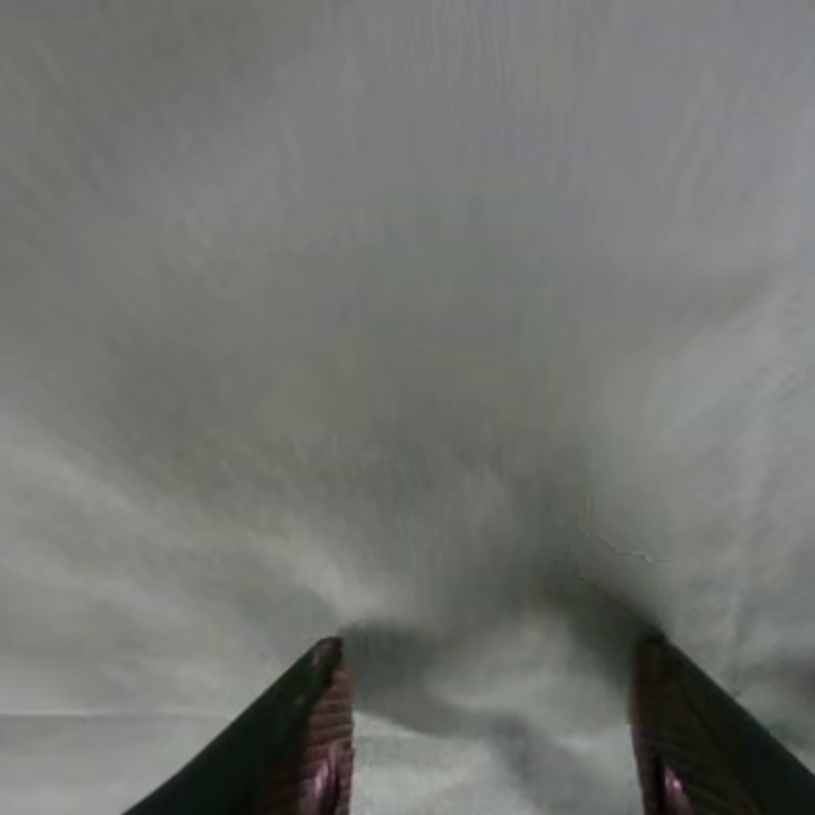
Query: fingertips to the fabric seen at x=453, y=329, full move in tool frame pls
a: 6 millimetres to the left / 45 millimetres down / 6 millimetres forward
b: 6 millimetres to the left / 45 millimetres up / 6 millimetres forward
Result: b
